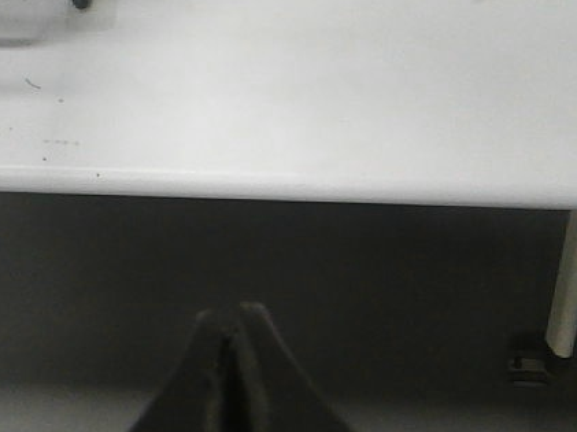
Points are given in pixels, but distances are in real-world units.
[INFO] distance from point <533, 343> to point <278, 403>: 1.062 m
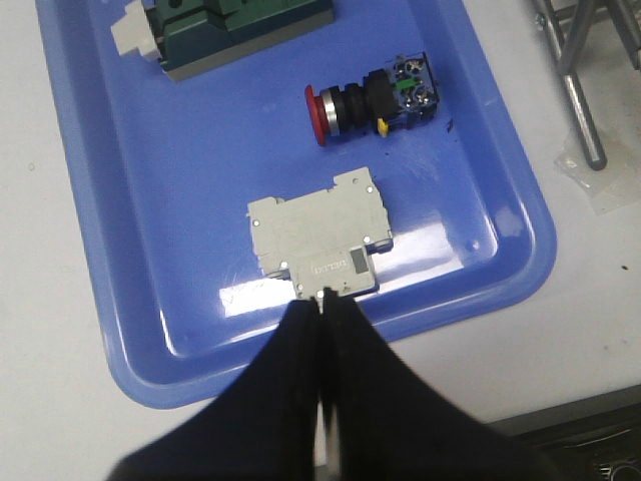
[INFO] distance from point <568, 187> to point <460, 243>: 0.072 m
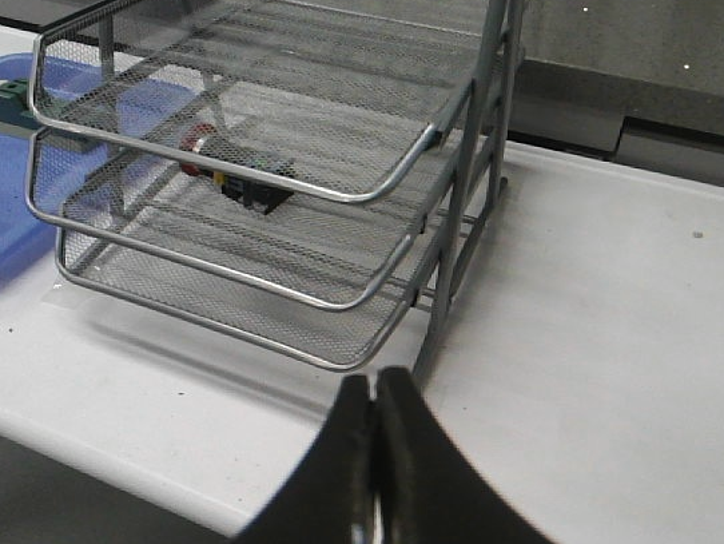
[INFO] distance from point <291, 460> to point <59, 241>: 0.229 m
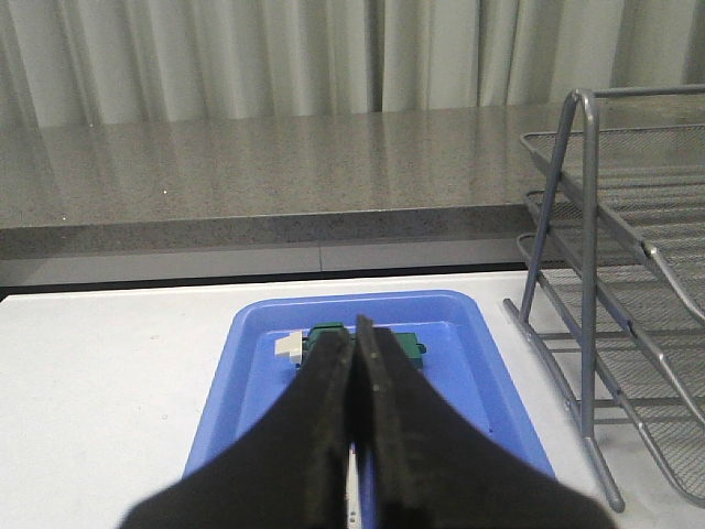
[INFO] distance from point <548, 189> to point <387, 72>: 0.839 m
